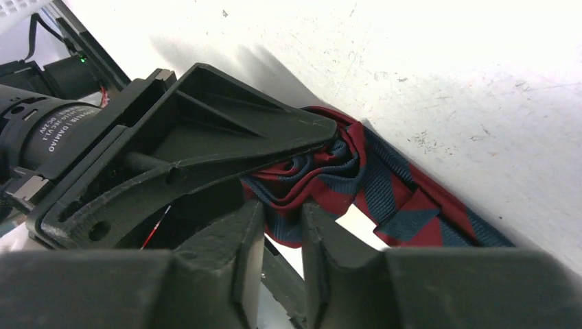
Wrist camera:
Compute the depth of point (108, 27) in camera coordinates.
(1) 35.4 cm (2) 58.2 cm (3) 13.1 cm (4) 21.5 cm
1
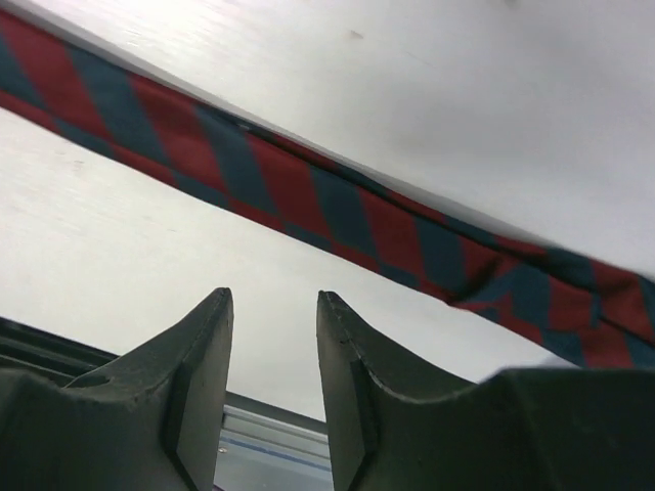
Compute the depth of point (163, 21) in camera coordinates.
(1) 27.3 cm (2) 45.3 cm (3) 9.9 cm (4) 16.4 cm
4
